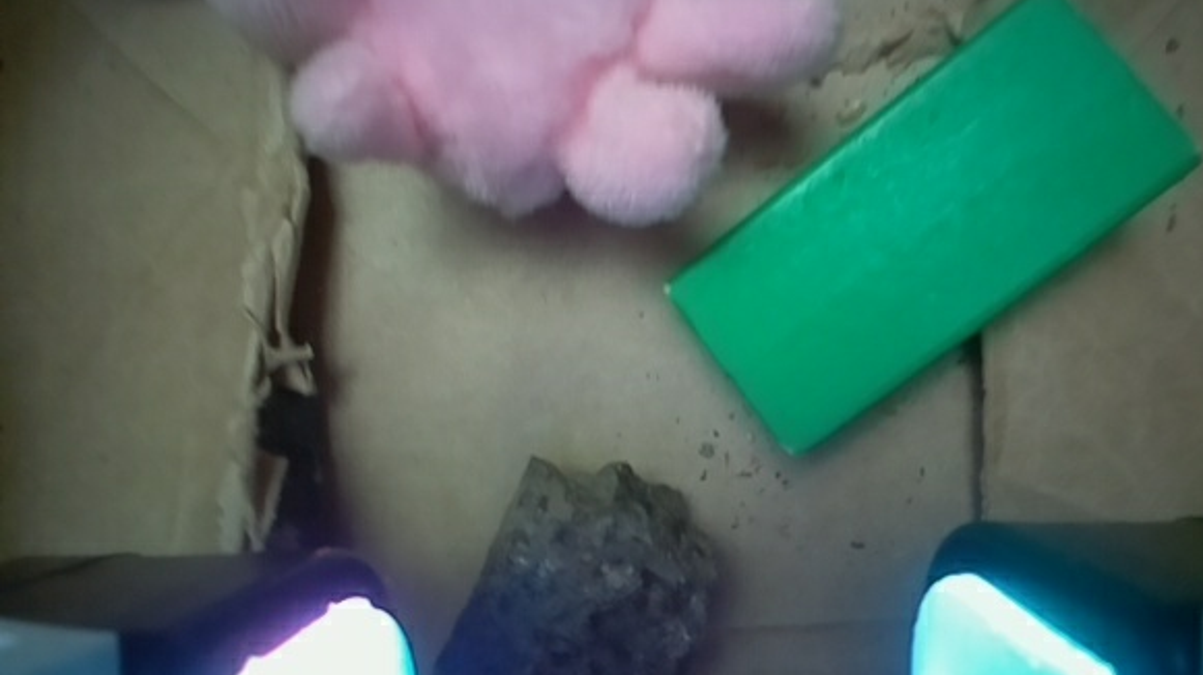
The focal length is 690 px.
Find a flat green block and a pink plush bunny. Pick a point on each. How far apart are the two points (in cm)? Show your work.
Flat green block: at (934, 243), depth ≈ 8.2 cm
Pink plush bunny: at (497, 11), depth ≈ 7.3 cm
Difference in the image plane ≈ 5.7 cm
Depth difference = 8.2 - 7.3 = 0.9 cm
Distance = sqrt(difference in the image plane^2 + depth difference^2) = sqrt(5.7^2 + 0.9^2) = 5.8 cm
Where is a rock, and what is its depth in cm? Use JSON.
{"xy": [587, 611], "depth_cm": 8.4}
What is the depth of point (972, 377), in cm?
10.1
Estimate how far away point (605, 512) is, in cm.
8.7
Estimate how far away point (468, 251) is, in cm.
10.6
